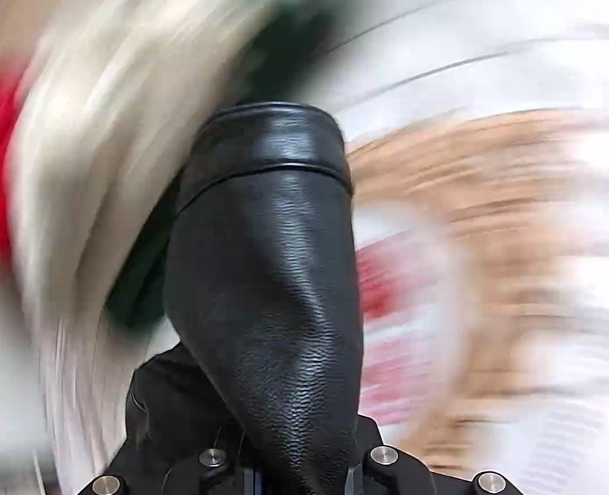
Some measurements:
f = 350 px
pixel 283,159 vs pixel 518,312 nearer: pixel 283,159
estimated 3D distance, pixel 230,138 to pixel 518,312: 13.1 cm
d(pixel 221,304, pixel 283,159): 3.7 cm
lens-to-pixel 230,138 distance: 8.8 cm
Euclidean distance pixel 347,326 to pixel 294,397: 1.9 cm
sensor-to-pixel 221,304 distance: 7.8 cm
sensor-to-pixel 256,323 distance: 7.5 cm
